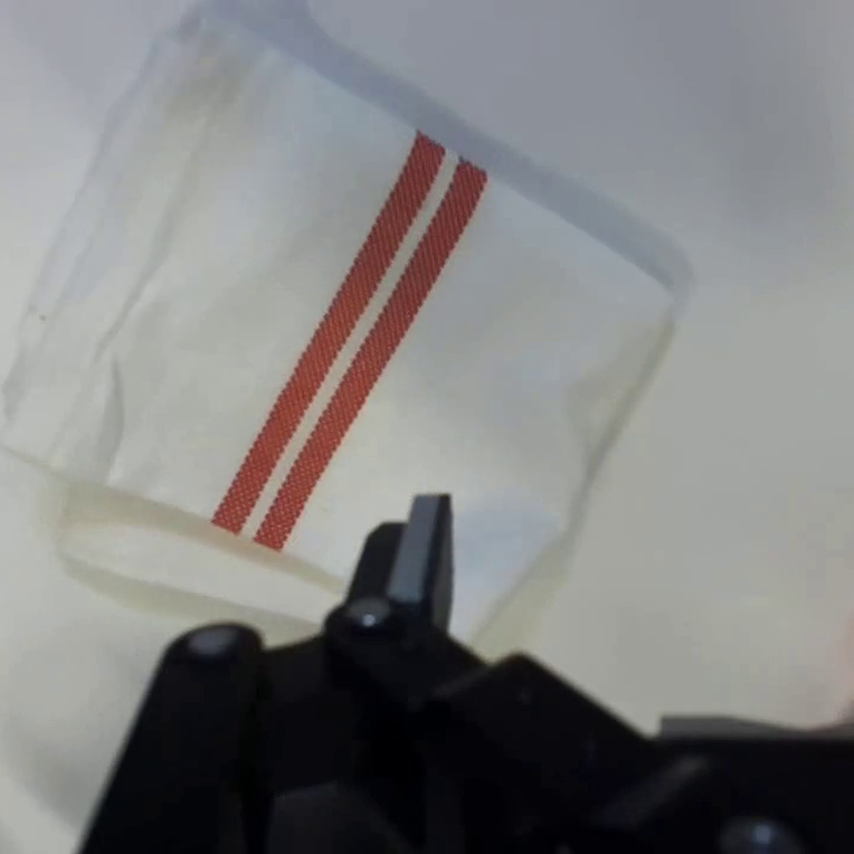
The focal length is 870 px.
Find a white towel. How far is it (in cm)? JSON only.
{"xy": [335, 333], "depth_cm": 28.8}
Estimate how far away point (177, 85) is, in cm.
25.4
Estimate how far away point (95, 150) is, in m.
0.257
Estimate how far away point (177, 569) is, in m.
0.310
